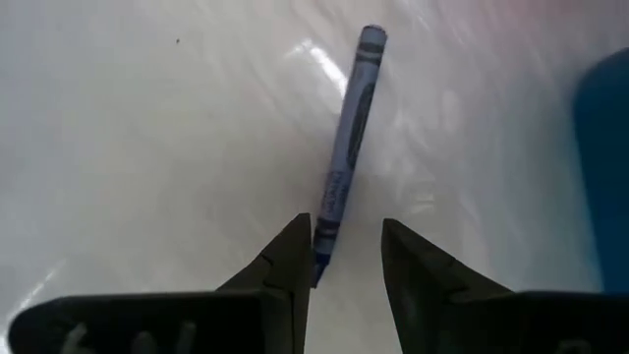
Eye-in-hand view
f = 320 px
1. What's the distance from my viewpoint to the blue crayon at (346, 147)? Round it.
11 cm
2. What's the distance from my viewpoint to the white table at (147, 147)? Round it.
11 cm
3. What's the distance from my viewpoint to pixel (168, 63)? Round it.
10 cm
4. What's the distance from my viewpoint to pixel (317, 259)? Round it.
11 cm
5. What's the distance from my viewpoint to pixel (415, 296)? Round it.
8 cm
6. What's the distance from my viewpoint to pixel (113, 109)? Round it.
10 cm
